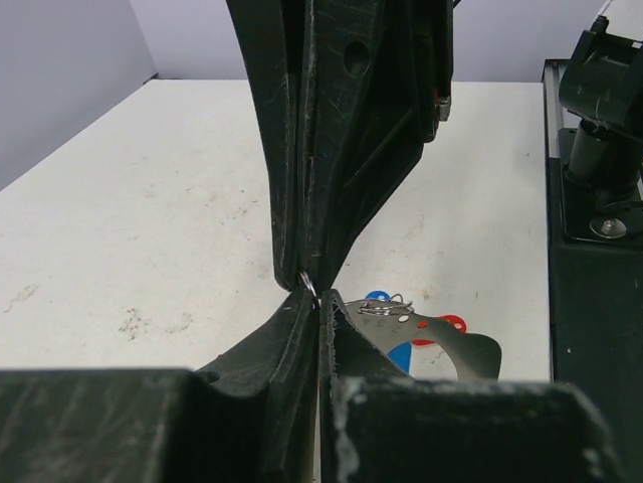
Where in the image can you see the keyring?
(308,286)

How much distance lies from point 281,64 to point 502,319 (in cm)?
28.6

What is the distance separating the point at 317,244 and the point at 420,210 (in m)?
0.330

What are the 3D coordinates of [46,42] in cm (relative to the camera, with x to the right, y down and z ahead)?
(-43.2, -31.2, 69.2)

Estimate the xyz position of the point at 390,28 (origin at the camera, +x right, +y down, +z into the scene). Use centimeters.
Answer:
(2.2, -6.6, 13.5)

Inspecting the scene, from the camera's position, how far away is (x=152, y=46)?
2.886ft

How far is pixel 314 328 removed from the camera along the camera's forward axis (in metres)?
0.122

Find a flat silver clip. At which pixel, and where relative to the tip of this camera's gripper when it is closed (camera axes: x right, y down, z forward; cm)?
[437, 340], offset (9.2, 5.8, 18.6)

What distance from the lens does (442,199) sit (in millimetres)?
465

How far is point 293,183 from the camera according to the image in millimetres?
145

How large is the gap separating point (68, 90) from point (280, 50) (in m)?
0.759

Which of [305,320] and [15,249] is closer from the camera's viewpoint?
[305,320]

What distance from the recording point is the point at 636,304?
334 millimetres

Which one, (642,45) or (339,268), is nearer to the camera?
(339,268)

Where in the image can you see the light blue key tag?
[401, 355]

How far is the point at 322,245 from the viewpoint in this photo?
5.71 inches

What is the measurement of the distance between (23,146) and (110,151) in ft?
0.498

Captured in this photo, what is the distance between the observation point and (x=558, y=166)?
0.472 m

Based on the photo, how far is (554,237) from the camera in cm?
39.9

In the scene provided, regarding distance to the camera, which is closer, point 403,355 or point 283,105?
point 283,105
